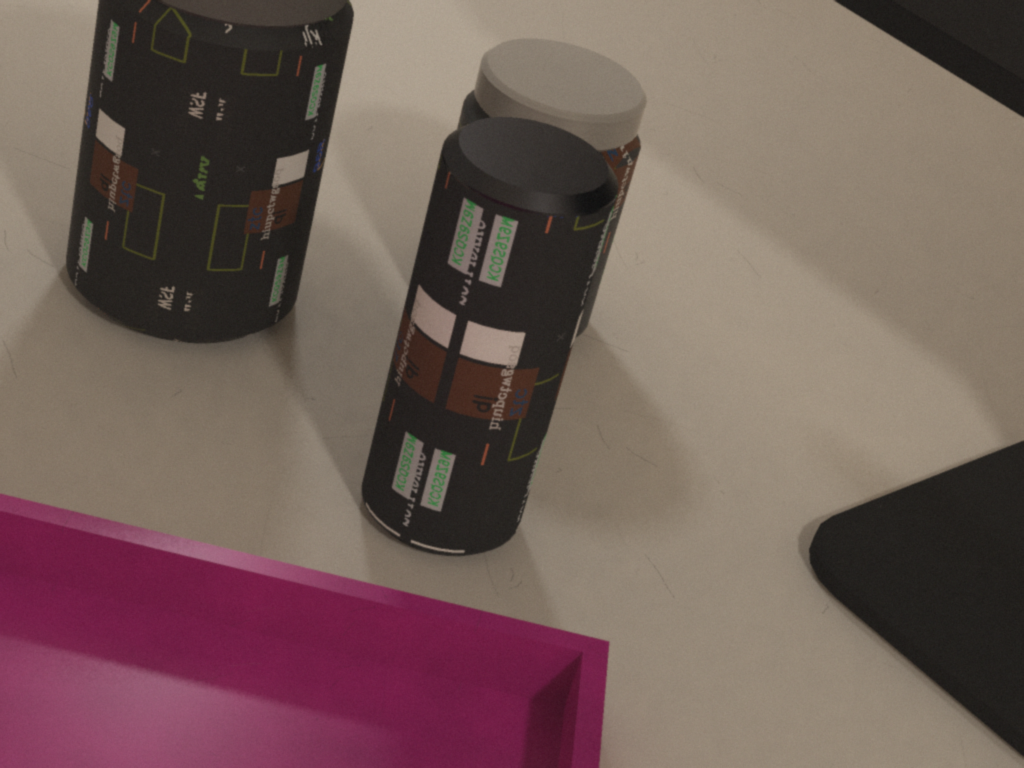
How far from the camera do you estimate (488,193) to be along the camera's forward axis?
22.47 inches

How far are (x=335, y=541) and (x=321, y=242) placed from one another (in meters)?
0.183

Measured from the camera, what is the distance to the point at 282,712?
1.852 feet

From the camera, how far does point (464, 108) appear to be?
2.377 ft

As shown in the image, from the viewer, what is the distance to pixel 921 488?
72.1cm

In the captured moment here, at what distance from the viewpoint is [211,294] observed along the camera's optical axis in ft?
2.269

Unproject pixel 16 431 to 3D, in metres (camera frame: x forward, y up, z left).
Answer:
(0.645, -0.015, 0.158)

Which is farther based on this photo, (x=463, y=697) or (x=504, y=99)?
(x=504, y=99)

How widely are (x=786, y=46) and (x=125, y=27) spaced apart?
1.623 ft

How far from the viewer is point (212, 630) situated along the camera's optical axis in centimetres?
58.6

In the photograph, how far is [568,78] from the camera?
0.719 meters

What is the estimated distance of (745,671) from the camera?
0.631 meters

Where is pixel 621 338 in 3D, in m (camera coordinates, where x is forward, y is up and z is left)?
(0.778, 0.018, -0.042)

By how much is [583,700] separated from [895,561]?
0.531ft

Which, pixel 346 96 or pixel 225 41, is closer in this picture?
pixel 225 41

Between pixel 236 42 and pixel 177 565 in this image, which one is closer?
pixel 177 565

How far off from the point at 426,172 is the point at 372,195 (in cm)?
3.6
